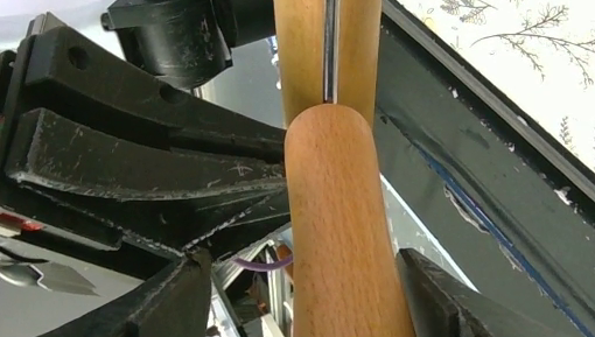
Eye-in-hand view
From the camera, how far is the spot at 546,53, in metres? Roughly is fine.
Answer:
roughly 0.24 metres
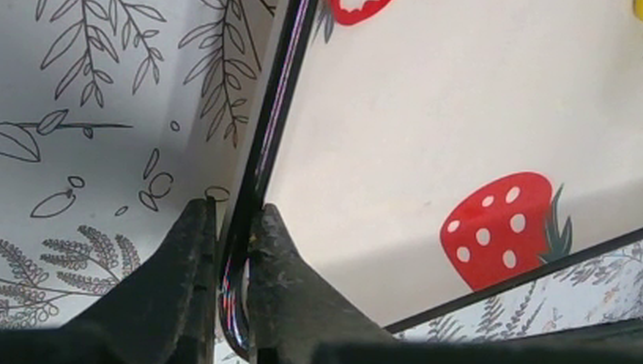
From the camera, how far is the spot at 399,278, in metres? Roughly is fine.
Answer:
roughly 0.22 metres
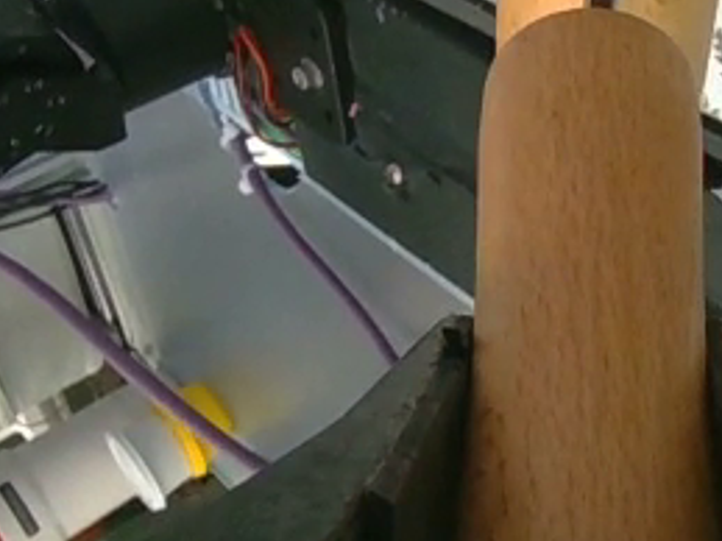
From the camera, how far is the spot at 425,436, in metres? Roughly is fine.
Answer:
roughly 0.10 metres
